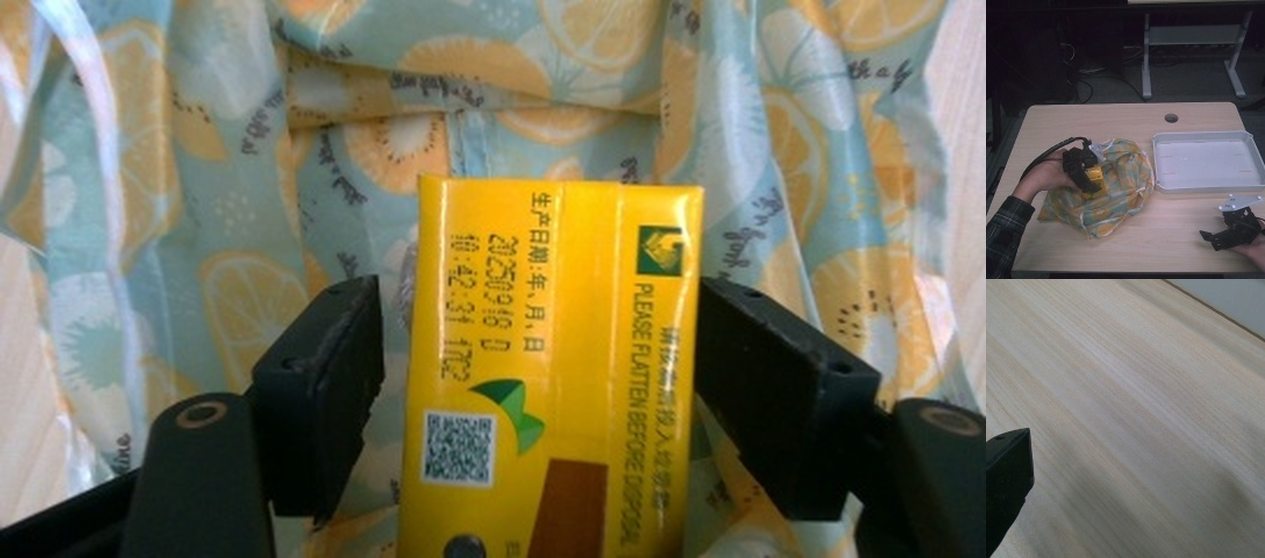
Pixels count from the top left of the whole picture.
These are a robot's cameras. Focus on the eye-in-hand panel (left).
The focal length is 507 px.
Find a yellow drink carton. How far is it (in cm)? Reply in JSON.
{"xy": [553, 350], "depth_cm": 8.1}
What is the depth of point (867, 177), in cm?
12.2
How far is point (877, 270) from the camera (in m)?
0.121
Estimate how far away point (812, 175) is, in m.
0.126
